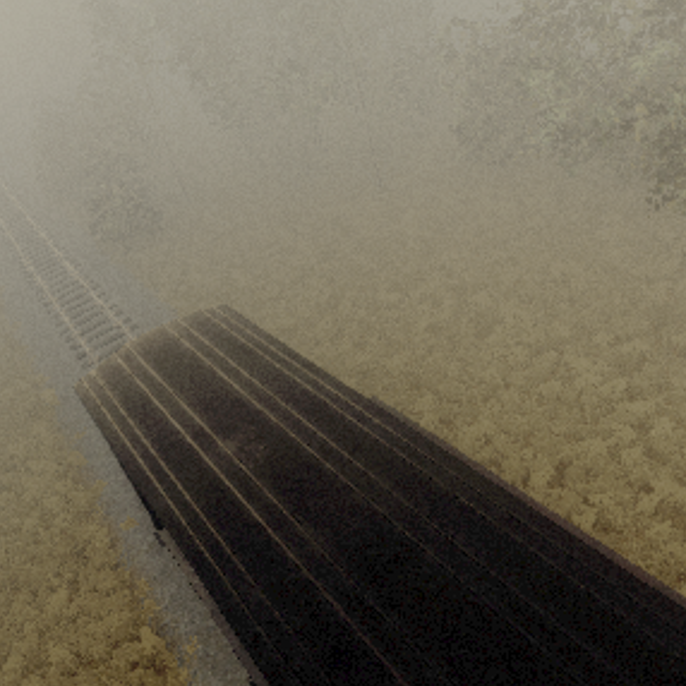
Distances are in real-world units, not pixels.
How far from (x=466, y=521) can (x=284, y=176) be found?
29.8 metres

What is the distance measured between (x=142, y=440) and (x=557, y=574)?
6.92m

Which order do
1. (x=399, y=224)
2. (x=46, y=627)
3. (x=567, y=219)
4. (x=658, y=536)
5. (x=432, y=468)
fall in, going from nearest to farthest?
(x=432, y=468) → (x=658, y=536) → (x=46, y=627) → (x=567, y=219) → (x=399, y=224)

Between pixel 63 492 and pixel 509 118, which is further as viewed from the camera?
pixel 509 118

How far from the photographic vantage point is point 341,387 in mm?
11857

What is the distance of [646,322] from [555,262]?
4.78m

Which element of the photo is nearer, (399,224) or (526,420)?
(526,420)

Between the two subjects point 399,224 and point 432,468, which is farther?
point 399,224

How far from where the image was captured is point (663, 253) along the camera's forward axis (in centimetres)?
2278

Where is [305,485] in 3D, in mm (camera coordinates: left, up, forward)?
(498, -1845, 9723)

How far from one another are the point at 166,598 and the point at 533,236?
16.3 meters

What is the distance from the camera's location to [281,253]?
30.8 metres

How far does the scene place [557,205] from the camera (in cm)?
2742

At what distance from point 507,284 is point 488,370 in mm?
5112

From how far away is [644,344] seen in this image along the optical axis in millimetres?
19211

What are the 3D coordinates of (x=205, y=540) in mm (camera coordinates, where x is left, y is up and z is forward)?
(1797, -2566, 9652)

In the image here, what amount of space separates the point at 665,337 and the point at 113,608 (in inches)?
576

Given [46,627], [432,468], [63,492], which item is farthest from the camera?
[63,492]

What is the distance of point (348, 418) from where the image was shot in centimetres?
1094

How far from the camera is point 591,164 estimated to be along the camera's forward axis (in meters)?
29.2
